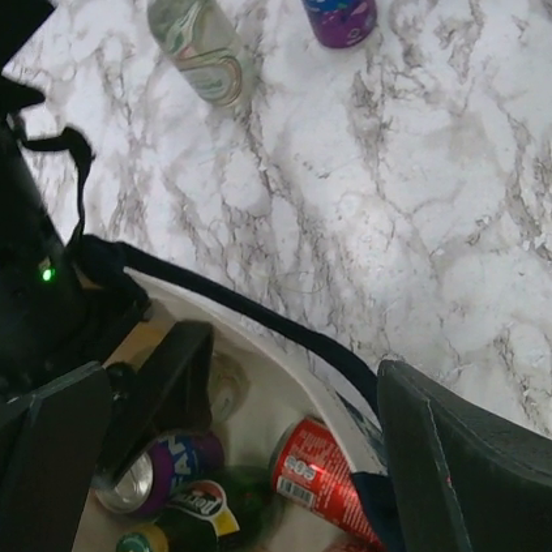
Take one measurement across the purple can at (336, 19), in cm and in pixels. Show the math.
True size ~ 6.4 cm
Edges: (308, 19), (376, 19)
Size in the image = 376 - 308 = 68 px
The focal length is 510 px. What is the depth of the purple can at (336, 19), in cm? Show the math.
Depth = focal length * true size / size in the image = 510 * 6.4 / 68 = 48.0 cm
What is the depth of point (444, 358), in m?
0.424
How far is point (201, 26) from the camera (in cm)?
43.4
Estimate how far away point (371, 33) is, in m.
0.501
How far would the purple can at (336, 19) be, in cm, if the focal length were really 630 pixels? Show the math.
Depth = focal length * true size / size in the image = 630 * 6.4 / 68 = 59.3 cm
